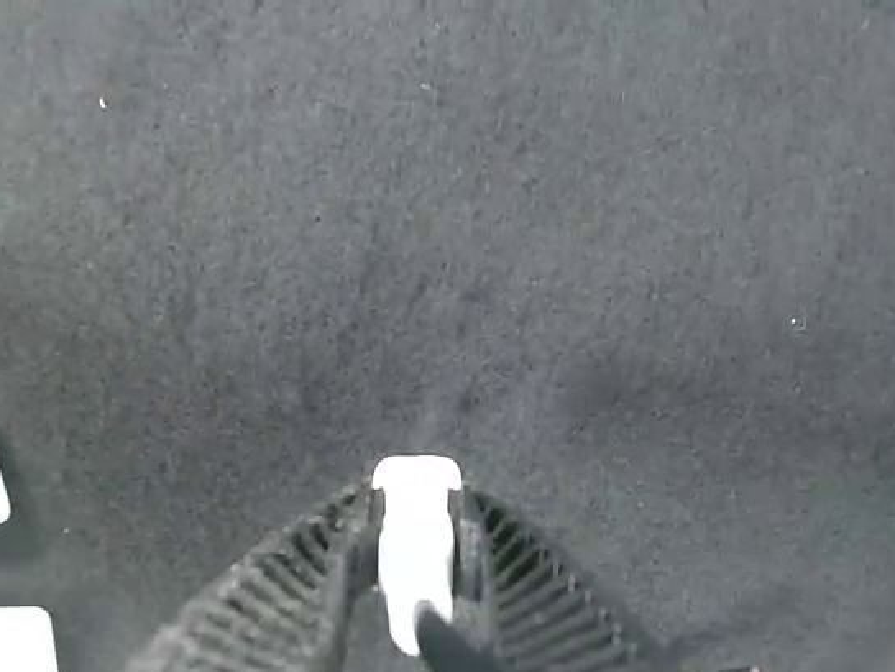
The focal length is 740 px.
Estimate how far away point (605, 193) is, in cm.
17.3
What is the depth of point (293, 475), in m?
0.190
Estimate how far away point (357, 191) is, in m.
0.176
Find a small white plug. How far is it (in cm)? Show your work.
Pixel: (419, 561)
Edges: (378, 556), (454, 556)
Apparent size = 454 − 378 = 76 px
True size ≈ 1.2 cm
Depth = focal length × true size / apparent size = 740 × 1.2 / 76 = 11.7 cm
